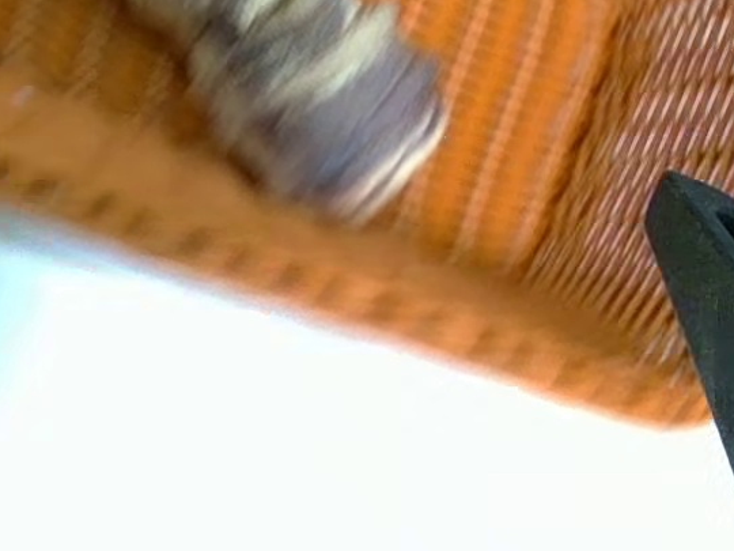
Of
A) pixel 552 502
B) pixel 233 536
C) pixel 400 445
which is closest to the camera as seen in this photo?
pixel 233 536

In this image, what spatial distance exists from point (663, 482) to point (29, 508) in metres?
0.235

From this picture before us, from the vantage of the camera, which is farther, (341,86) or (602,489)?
(602,489)

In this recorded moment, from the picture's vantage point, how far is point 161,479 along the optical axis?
0.291 meters

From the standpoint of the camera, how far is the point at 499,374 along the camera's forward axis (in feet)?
0.776

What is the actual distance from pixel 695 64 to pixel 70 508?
254 mm

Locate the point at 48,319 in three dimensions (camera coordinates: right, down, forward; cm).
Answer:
(-10.5, 1.4, 27.8)

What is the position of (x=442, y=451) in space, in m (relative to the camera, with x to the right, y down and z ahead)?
(0.026, 0.063, 0.327)

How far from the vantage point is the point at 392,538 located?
1.049 ft

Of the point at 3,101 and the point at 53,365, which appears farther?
the point at 53,365

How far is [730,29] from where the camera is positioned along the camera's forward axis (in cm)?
30.2

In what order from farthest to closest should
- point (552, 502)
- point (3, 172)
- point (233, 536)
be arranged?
point (552, 502) → point (233, 536) → point (3, 172)

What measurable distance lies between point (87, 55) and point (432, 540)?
207 millimetres

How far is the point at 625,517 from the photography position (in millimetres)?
353

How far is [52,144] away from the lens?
0.696 ft

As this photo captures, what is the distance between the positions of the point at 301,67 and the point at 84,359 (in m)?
0.119

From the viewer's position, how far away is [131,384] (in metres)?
0.288

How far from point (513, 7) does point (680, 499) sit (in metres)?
0.197

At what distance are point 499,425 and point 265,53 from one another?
0.541 feet

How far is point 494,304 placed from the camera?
0.850 feet

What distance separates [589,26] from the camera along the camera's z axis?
0.335 metres

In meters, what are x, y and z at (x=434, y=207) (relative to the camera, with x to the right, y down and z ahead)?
(0.022, -0.024, 0.316)

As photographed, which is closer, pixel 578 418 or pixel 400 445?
pixel 400 445
